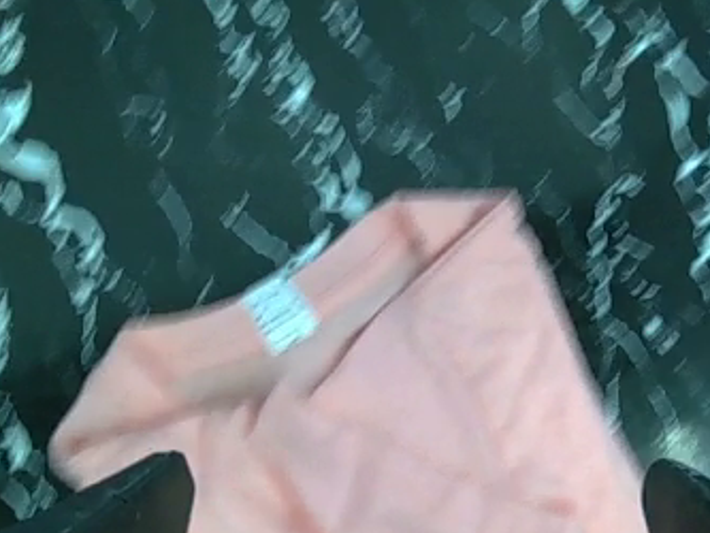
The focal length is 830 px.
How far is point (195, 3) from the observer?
0.457 m

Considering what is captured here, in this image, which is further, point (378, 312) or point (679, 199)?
point (679, 199)

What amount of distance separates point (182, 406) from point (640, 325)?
242 mm

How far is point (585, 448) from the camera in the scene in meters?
0.415

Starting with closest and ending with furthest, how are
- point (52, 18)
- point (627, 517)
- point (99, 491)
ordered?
1. point (99, 491)
2. point (627, 517)
3. point (52, 18)

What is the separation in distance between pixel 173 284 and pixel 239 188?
59 mm

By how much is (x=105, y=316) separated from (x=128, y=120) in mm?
100

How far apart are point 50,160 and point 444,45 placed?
8.35 inches

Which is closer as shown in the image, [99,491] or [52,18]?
[99,491]

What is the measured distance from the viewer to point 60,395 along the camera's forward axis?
0.400 meters

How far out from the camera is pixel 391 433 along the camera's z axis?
1.336 feet

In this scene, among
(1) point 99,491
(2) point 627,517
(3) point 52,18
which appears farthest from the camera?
(3) point 52,18

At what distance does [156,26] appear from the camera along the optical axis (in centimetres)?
45.1

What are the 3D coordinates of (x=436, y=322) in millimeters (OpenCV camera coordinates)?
(42, 29, 424)

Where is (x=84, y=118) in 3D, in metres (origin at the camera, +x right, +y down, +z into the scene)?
(-0.133, -0.072, 0.435)

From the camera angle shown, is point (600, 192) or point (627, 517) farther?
point (600, 192)

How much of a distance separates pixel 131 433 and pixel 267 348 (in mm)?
76

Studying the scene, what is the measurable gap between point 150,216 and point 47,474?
0.133 metres

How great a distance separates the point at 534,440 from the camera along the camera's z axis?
16.30 inches

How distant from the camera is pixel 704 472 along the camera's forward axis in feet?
1.376

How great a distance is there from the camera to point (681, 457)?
42.0 centimetres

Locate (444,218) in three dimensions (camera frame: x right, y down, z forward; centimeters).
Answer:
(4.7, -2.4, 44.0)

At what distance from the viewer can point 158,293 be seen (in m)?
0.417
